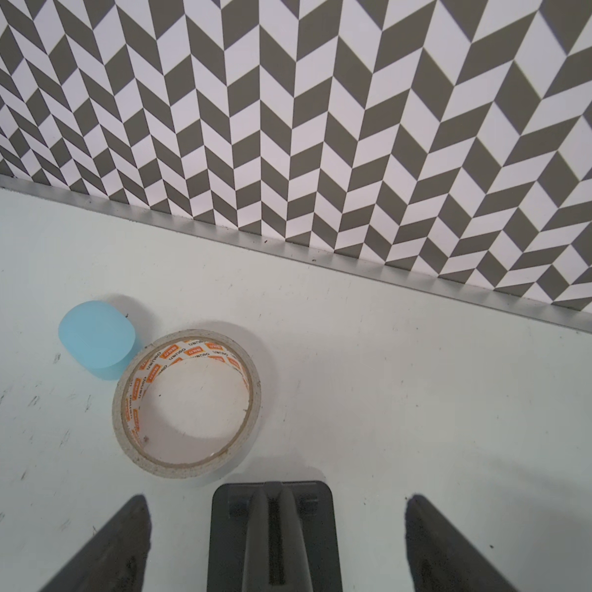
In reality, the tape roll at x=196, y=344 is 9.2 cm wide.
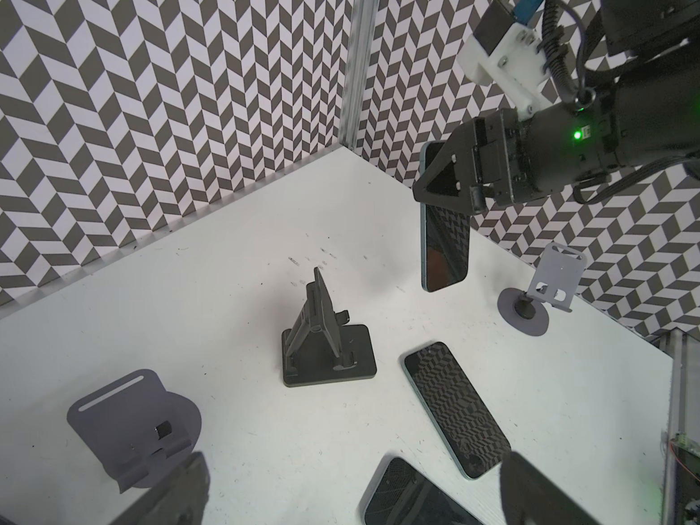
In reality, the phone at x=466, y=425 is 6.7 cm wide.
